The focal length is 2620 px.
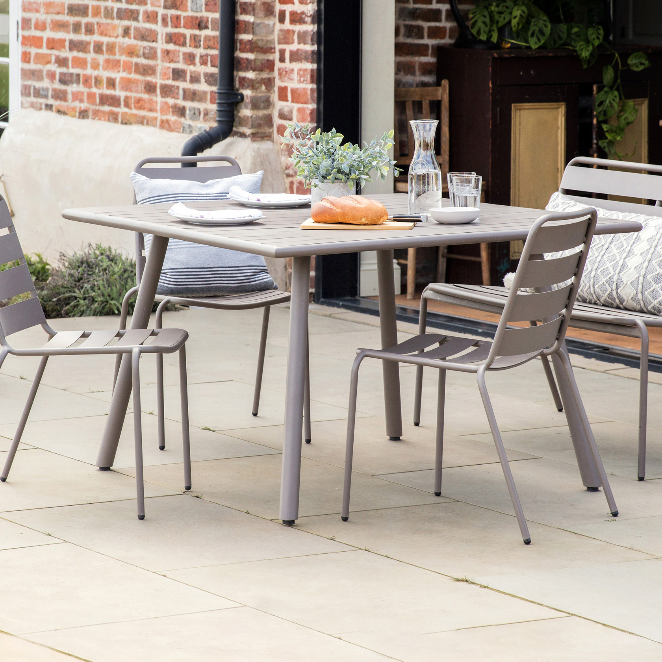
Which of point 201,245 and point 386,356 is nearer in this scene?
point 386,356

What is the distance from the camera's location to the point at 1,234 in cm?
1415

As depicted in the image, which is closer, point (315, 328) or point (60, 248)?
point (315, 328)

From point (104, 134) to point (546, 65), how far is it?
2.87m

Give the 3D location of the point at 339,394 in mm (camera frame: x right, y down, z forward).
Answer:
(31, 229, 9399)

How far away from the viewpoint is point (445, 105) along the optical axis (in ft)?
42.0

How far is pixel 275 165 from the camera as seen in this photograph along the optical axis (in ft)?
42.4

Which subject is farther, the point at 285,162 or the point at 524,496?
the point at 285,162

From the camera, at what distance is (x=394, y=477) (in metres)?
7.52

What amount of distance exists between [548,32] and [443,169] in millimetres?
848

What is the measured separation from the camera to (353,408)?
668cm

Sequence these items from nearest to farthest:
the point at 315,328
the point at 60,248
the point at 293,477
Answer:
the point at 293,477 < the point at 315,328 < the point at 60,248

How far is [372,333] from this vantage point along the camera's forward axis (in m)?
11.5

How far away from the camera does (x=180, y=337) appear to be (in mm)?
7082

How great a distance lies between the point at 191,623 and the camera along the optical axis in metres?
5.37

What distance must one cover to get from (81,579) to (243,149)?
281 inches

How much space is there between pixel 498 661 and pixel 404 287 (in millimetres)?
8379

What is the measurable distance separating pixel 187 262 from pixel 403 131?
4788mm

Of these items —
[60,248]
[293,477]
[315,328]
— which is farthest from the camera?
[60,248]

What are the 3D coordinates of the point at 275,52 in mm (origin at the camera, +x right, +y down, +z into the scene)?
(-272, -1366, 12870)

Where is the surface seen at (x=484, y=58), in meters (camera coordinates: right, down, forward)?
(0.74, -1.31, 12.53)

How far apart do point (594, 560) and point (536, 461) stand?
1.68 metres

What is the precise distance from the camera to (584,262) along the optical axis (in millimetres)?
6765
